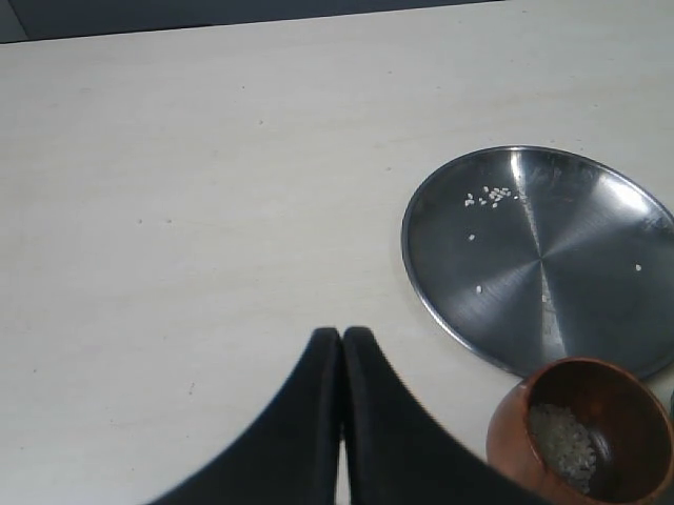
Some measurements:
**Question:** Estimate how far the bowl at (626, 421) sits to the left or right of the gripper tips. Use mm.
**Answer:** 141 millimetres right.

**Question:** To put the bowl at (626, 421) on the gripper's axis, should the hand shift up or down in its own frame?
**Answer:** Down.

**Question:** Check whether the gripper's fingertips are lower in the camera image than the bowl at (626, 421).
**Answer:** No.

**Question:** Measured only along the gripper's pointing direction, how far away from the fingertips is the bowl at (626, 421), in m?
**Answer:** 0.107 metres.

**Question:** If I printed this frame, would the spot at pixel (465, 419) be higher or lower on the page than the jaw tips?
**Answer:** Lower.

